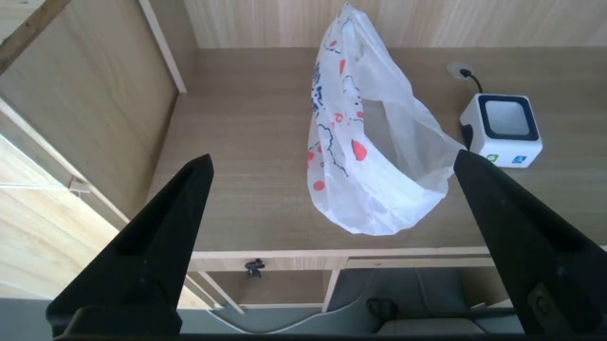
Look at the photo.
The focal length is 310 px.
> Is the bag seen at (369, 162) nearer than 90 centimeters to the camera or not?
yep
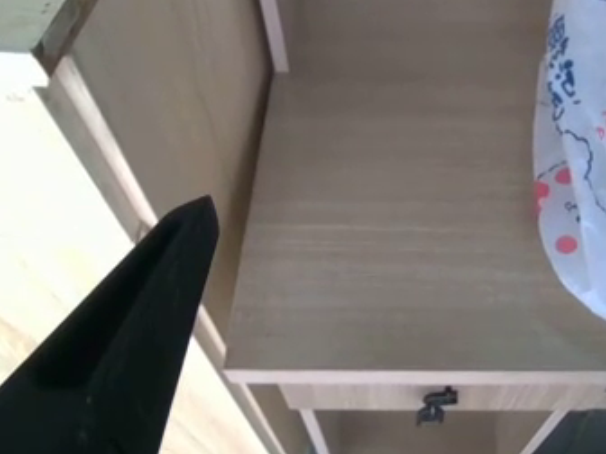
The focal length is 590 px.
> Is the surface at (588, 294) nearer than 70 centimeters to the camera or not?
yep
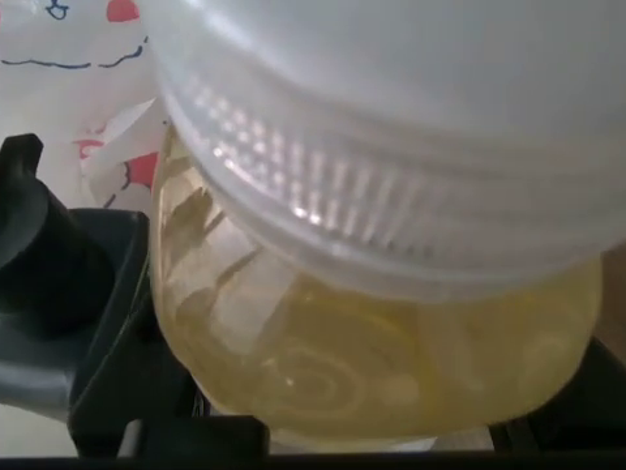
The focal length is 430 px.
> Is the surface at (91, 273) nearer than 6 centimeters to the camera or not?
nope
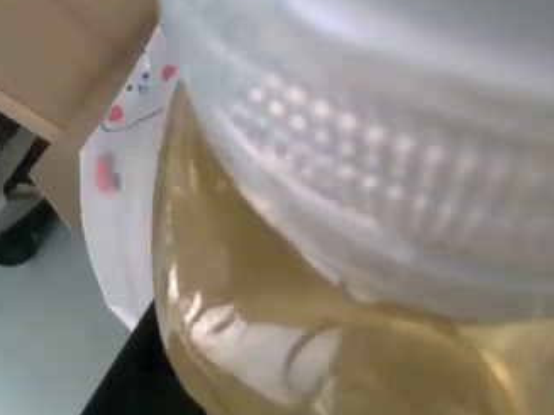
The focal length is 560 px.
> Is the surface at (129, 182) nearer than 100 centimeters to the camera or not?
yep
